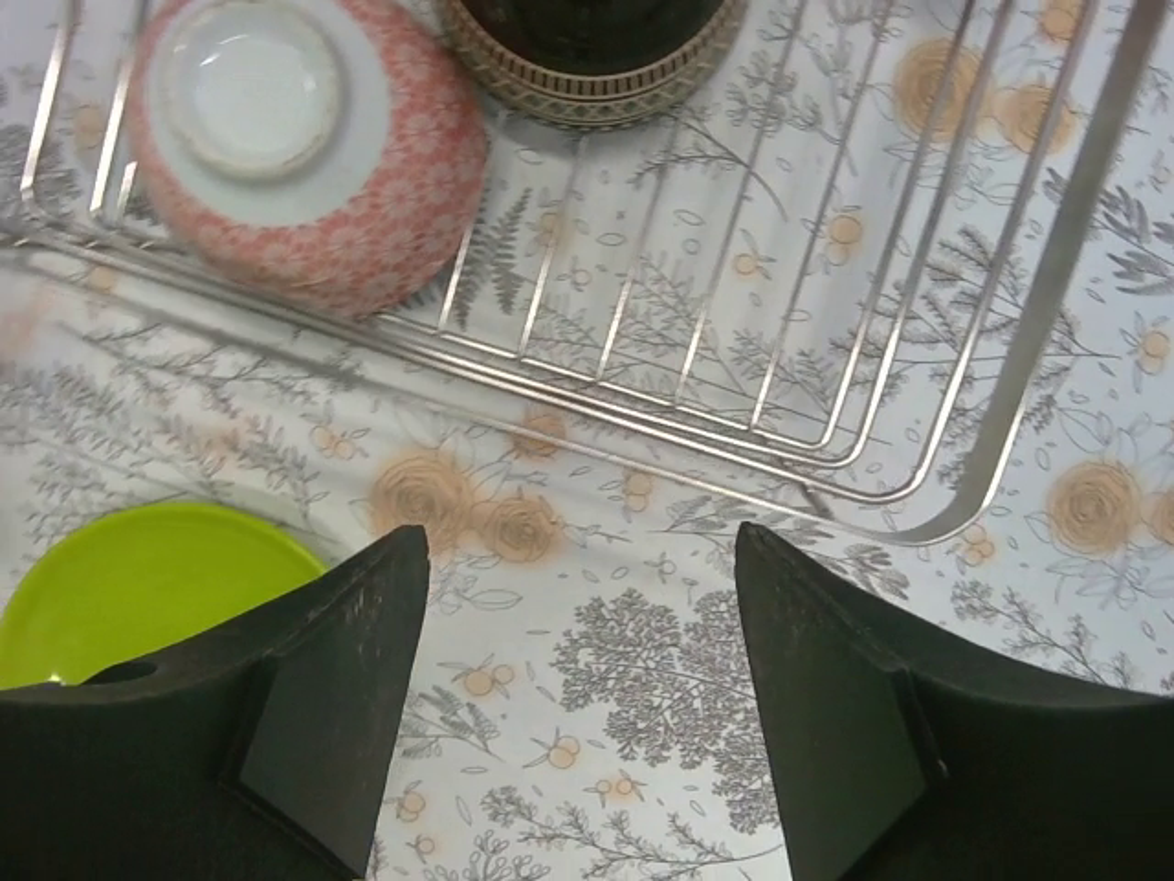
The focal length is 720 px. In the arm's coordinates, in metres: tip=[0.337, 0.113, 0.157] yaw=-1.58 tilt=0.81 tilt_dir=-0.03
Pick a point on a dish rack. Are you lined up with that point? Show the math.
Dish rack: pixel (784, 292)
Spot straight below the gripper: (577, 474)
Error right in the image ≈ 0.083 m
Error up in the image ≈ 0.073 m
Image right, in the arm's axes = (cos(yaw), sin(yaw)) = (cos(-1.58), sin(-1.58)) = (-0.009, -1.000)
Image up, in the arm's axes = (-sin(yaw), cos(yaw)) = (1.000, -0.009)
Move = error right × image right + error up × image up = 0.083 × (-0.009, -1.000) + 0.073 × (1.000, -0.009) = (0.072, -0.084) m
Goal = tip + move = (0.337, 0.113) + (0.072, -0.084) = (0.409, 0.029) m
Distance to move = √(0.072² + (-0.084)²) = 0.111 m
Lined up (within 0.02 m)? 0.111 ≥ 0.02, so no
